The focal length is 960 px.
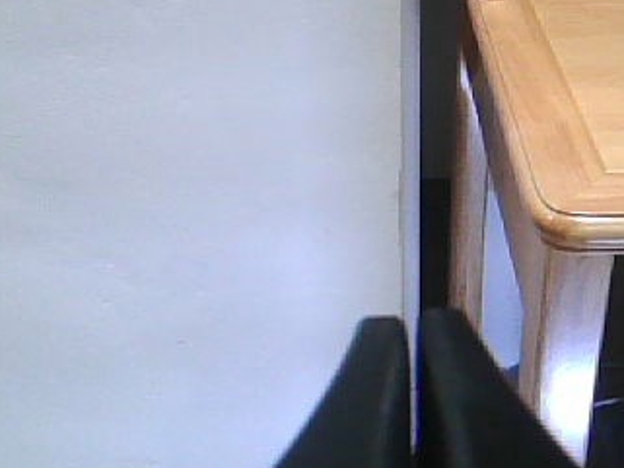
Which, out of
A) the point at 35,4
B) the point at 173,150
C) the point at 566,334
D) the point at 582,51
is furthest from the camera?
the point at 173,150

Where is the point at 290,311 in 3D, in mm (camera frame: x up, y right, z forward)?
(-70, -19, 888)

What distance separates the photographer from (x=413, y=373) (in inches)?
4.05

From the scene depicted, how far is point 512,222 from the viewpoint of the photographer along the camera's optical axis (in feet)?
1.835

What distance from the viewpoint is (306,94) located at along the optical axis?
0.760 m

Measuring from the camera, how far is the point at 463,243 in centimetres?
106.3

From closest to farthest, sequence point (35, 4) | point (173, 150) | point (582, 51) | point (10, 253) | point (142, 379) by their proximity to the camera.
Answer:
point (582, 51), point (35, 4), point (173, 150), point (10, 253), point (142, 379)

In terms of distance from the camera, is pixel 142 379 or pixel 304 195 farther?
pixel 142 379

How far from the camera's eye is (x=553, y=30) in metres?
0.665

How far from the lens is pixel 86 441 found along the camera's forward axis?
98.4cm

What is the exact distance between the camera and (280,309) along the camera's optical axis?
0.888 m

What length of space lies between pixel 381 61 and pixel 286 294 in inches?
9.63

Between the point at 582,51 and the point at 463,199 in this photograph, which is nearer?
the point at 582,51

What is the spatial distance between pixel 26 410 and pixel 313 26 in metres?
0.479

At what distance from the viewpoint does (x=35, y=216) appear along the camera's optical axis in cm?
83.4

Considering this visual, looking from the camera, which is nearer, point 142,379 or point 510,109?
point 510,109

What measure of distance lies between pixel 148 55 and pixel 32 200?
0.171 meters

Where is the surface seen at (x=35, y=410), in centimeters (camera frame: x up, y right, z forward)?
(-16.4, -25.7, 96.1)

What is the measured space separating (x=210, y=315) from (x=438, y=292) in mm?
385

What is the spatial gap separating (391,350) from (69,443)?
0.930m

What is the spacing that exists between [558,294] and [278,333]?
1.366ft

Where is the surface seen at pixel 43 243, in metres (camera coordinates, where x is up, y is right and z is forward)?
(-0.007, -0.225, 0.849)

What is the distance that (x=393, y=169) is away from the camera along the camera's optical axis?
80.0cm
